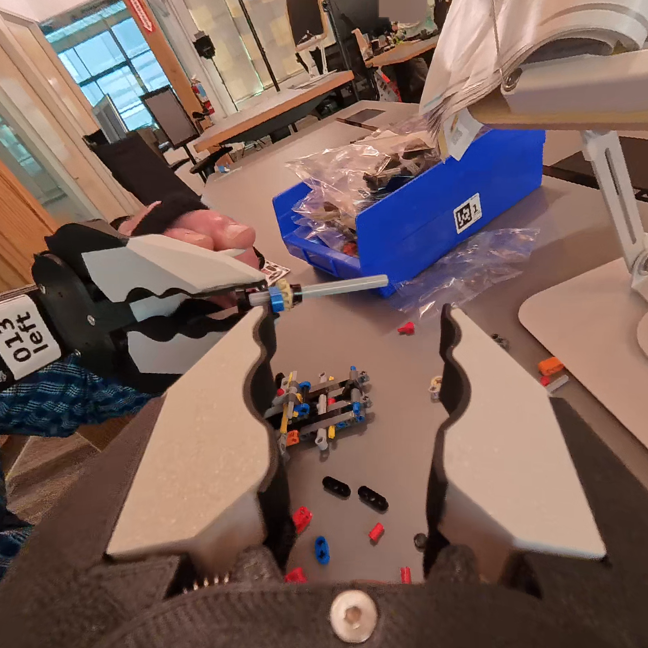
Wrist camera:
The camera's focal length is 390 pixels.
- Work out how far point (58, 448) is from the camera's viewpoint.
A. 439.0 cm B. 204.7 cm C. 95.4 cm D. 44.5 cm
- B. 204.7 cm
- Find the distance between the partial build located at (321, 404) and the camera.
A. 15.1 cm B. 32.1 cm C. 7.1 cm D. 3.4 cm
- B. 32.1 cm
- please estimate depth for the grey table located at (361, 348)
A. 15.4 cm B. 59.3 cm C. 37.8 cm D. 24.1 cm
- C. 37.8 cm
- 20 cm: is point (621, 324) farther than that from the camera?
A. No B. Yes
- B. Yes
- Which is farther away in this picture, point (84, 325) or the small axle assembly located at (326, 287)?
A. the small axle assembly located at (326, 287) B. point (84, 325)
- B. point (84, 325)
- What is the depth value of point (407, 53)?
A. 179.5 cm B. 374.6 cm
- B. 374.6 cm
